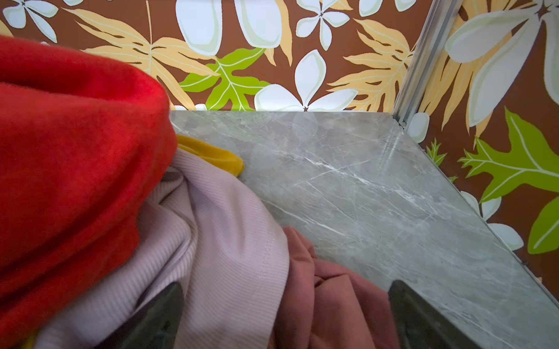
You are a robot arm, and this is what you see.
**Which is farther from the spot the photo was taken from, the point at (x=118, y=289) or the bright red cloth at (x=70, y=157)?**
The point at (x=118, y=289).

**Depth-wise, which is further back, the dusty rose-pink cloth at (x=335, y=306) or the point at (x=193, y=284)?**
The dusty rose-pink cloth at (x=335, y=306).

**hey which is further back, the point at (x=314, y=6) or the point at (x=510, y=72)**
The point at (x=314, y=6).

